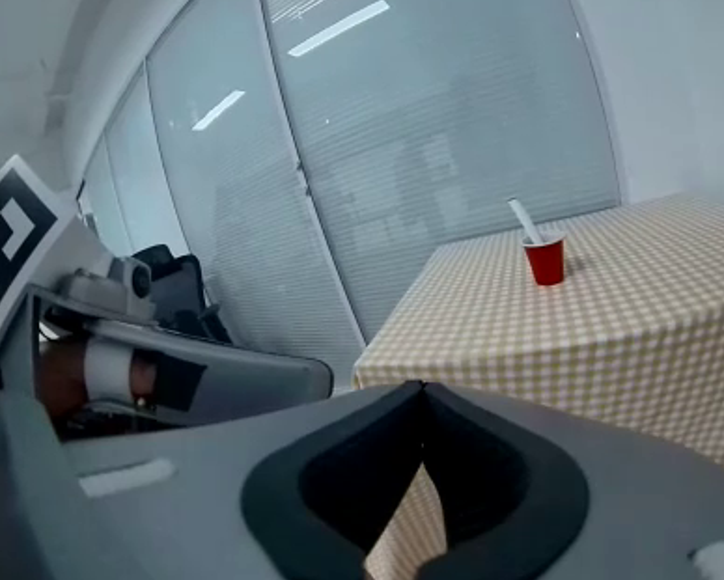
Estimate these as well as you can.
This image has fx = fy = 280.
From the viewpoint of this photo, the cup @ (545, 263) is 0.36 meters away.
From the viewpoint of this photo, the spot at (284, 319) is 1.47 meters away.
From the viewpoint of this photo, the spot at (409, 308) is 0.50 meters away.
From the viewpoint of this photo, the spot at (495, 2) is 0.50 meters away.
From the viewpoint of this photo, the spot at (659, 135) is 0.42 meters away.
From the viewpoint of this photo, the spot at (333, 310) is 1.27 meters away.
